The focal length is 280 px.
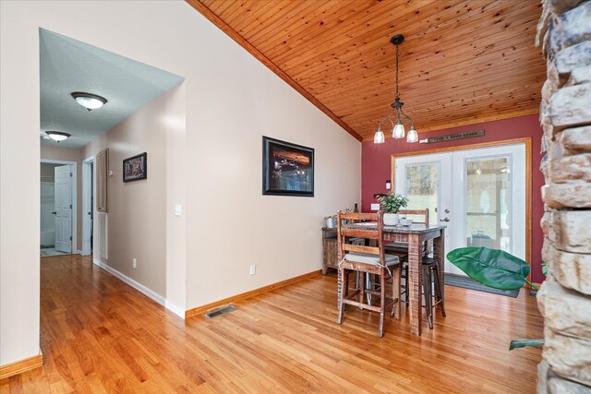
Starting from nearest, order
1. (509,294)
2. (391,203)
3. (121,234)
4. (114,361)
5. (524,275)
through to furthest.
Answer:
(524,275), (114,361), (391,203), (509,294), (121,234)

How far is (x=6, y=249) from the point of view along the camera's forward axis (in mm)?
1801

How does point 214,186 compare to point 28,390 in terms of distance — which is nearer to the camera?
point 28,390

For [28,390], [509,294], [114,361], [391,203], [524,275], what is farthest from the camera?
[509,294]

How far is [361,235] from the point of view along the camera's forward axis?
241 centimetres

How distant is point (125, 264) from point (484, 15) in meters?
5.03

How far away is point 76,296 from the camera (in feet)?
10.7

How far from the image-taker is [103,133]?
468 centimetres

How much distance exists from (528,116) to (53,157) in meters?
8.28

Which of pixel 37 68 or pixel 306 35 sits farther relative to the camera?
pixel 306 35

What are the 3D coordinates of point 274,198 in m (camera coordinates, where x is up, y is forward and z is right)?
(-0.02, 3.63, -0.27)

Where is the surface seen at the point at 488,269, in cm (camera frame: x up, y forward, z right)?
(-33, 127, 88)

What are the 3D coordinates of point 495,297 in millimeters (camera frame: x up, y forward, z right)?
(-1162, 3191, 2309)

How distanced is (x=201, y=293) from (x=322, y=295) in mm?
1390

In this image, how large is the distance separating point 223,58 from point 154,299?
2.82 m

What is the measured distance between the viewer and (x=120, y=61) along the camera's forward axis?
243 cm

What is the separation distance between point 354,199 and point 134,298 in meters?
3.66

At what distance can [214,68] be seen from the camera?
2.98 m

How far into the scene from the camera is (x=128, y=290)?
349cm

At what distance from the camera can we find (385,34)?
283cm

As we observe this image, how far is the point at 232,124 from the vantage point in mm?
3121

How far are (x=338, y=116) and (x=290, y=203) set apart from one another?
1785 millimetres
